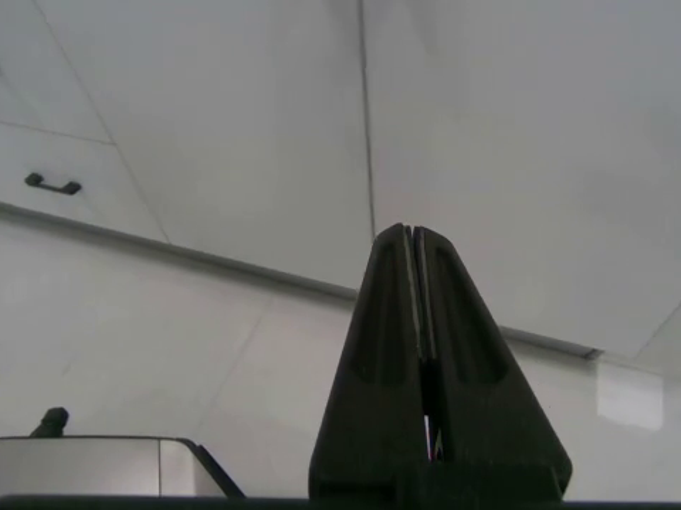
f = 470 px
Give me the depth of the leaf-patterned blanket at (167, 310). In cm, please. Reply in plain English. I don't see a leaf-patterned blanket.
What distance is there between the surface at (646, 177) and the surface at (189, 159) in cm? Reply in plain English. approx 59.3 centimetres
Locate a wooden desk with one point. I don't see the wooden desk anywhere in the frame.
